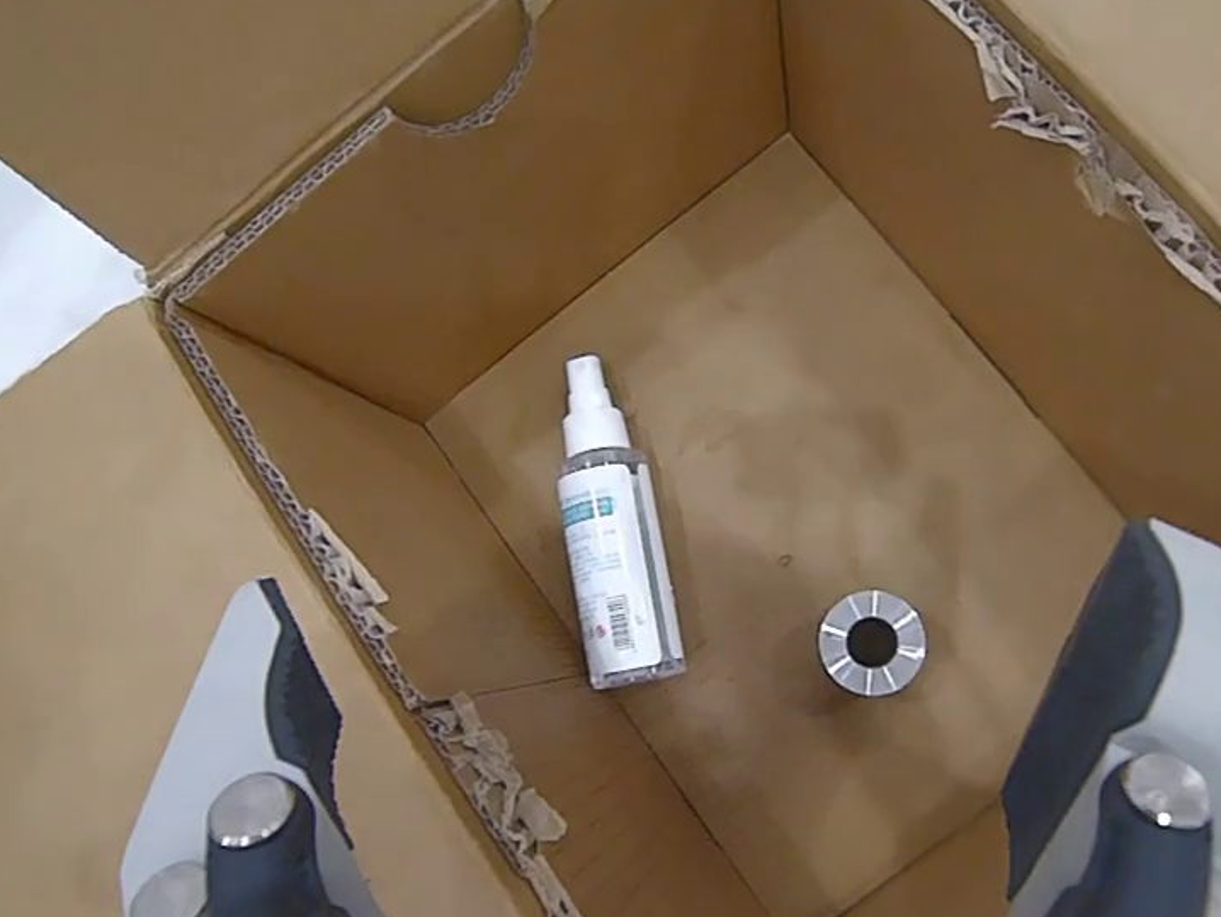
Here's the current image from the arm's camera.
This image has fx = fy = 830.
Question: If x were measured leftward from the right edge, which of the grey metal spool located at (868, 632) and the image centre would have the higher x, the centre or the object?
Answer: The centre.

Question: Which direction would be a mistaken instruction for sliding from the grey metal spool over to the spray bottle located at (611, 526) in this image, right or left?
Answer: Right.

